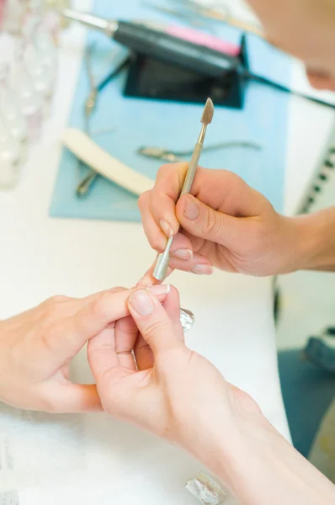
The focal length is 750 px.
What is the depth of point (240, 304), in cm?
48.5
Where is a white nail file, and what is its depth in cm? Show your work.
Pixel: (105, 162)
Endpoints: (63, 134), (146, 190)
Size in the image = √((146 - 63)² + (190 - 134)²) = 100 px
True size ≈ 7.4 cm
Distance = focal length · true size / size in the image = 750 · 7.4 / 100 = 55.5 cm
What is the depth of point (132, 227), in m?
0.53
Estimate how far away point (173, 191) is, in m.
0.45
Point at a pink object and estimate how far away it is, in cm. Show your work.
Pixel: (204, 39)
Endpoints: (167, 28), (240, 51)
Size in the image = √((240 - 167)² + (51 - 28)²) = 77 px
True size ≈ 6.7 cm
Distance = focal length · true size / size in the image = 750 · 6.7 / 77 = 65.3 cm
